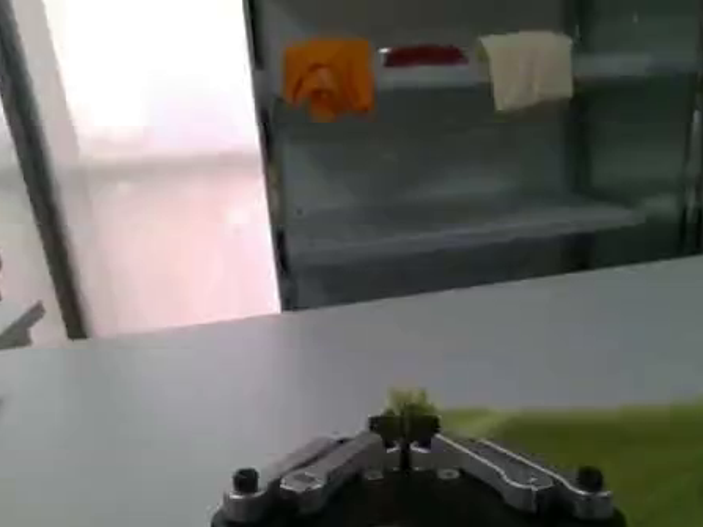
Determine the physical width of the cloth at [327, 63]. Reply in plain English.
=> Somewhere near 17.9cm.
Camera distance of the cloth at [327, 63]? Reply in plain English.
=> The camera is 103.1cm from the cloth at [327, 63].
